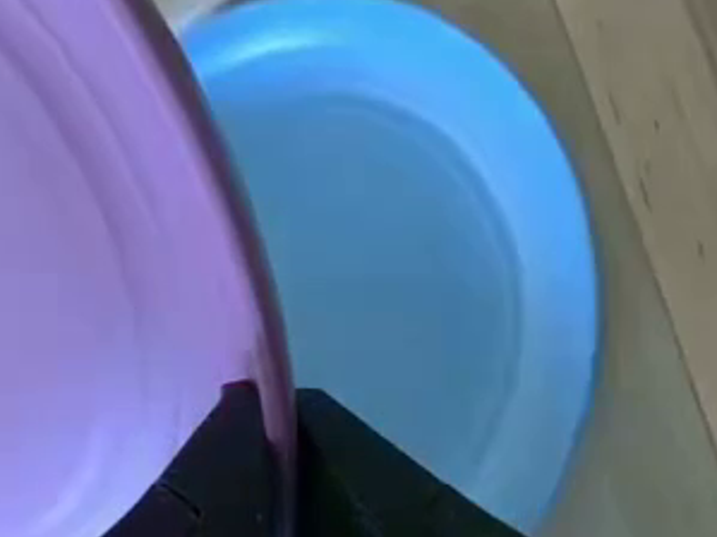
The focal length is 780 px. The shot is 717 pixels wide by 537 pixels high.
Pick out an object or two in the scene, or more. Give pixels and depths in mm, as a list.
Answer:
- blue plate (454, 262): 217 mm

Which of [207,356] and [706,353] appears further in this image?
[706,353]

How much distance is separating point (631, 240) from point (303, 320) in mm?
94

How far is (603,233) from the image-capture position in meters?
0.22

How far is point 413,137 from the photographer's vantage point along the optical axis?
0.23m

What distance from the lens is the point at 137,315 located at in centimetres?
12.3

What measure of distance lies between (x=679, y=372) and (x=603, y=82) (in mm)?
211

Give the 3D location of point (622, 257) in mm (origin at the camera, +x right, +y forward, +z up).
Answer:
(66, 213, 3)

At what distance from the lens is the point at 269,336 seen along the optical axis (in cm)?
9.1

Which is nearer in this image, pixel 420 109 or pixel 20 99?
pixel 20 99

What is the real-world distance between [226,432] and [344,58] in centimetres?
17.2

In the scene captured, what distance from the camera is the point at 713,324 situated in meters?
0.34

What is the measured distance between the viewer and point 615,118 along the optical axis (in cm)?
37.3

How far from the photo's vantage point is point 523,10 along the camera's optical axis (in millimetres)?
240

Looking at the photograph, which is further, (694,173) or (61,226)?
(694,173)

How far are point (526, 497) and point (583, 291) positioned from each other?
4.9 centimetres

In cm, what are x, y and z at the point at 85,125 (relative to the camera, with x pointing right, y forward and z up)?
(-4.0, 11.1, 2.1)

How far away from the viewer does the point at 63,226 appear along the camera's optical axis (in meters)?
0.12
